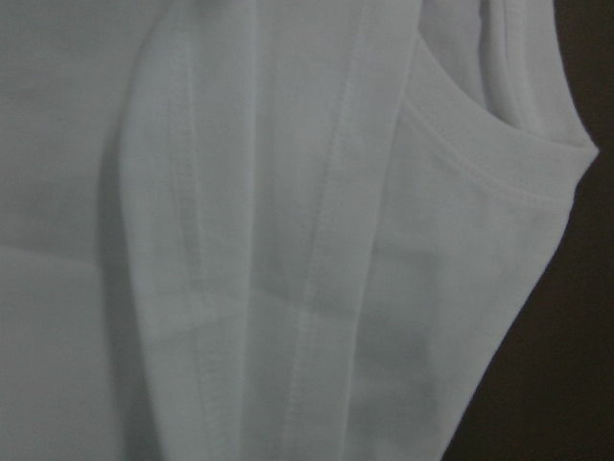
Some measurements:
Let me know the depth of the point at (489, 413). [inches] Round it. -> 7
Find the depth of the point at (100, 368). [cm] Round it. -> 14
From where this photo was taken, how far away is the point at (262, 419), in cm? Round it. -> 15
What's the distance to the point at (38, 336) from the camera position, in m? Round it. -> 0.13
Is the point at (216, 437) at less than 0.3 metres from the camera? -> Yep
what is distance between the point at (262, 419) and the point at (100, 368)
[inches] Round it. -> 2
